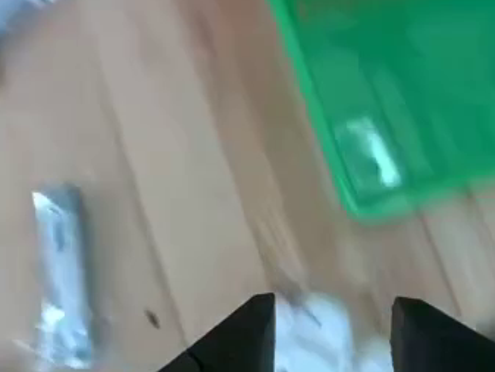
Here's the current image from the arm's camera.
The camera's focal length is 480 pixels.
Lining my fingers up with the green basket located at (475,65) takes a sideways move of 7.8 cm to the right.
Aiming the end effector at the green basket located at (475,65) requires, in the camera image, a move up.
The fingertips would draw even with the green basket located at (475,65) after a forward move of 14.5 cm.
